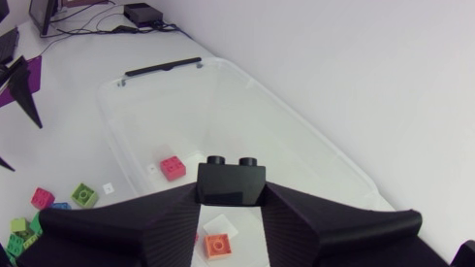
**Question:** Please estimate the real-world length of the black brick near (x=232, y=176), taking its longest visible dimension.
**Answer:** Around 3.1 cm long.

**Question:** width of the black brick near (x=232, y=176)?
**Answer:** I'd put it at 1.9 cm.

